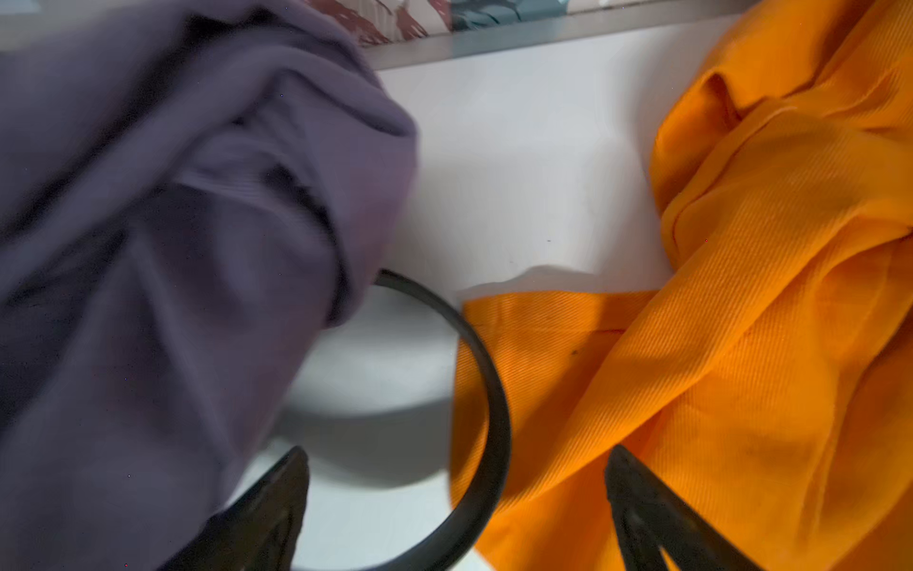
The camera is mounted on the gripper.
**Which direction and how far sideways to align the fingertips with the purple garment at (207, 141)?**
Should be 7.5 centimetres left.

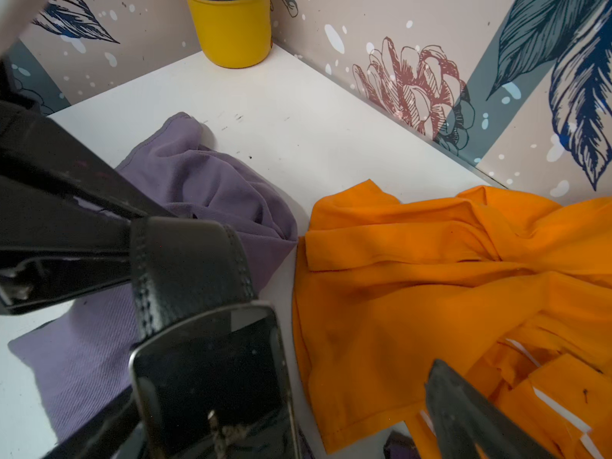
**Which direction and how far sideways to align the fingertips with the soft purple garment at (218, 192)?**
Should be 10.4 centimetres left.

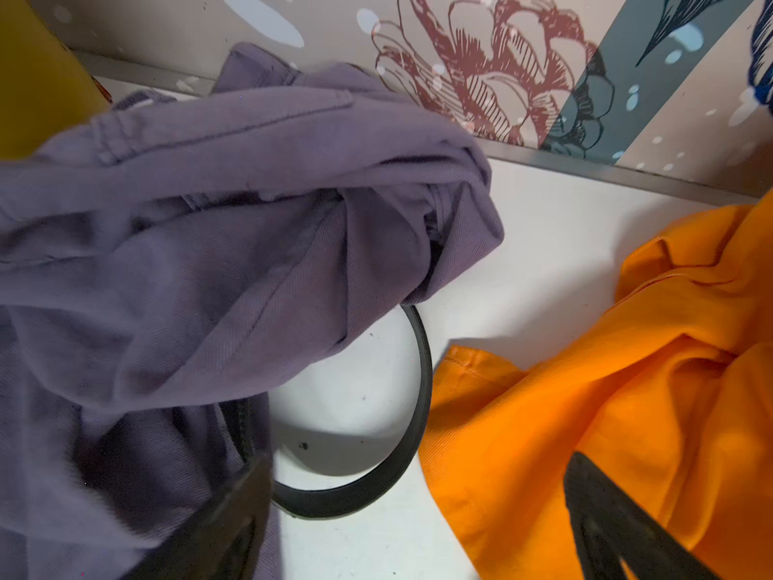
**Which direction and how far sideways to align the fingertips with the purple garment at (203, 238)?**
Should be 10.1 centimetres left.

